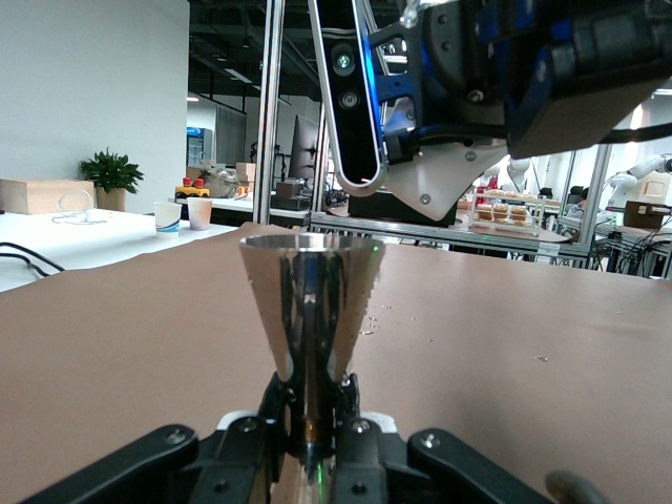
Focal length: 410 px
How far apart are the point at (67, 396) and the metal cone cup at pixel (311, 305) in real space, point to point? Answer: Roughly 31.3 cm.
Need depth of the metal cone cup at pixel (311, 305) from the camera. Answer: Roughly 10.5 cm.
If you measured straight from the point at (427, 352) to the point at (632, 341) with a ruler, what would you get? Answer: Roughly 33.4 cm.
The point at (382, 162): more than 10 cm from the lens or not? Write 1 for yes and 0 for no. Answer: 1
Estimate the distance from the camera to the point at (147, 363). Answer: Roughly 38.0 cm.
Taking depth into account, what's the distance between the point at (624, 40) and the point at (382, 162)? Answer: Roughly 11.0 cm.
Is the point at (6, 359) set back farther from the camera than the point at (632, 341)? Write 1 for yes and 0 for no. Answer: 0
